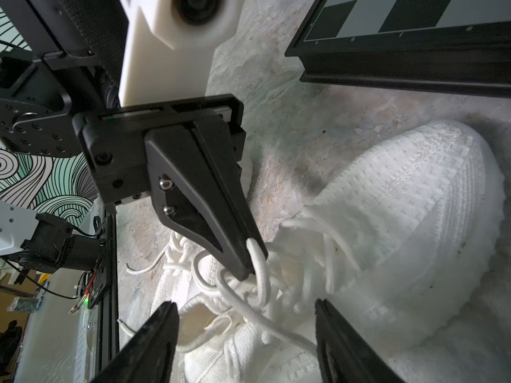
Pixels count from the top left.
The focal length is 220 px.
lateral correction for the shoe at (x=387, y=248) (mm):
right: 76
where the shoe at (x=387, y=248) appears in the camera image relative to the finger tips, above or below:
above
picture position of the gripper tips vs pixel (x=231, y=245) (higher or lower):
lower
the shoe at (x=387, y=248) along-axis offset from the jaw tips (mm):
26
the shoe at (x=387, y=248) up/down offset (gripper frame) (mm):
up: 12
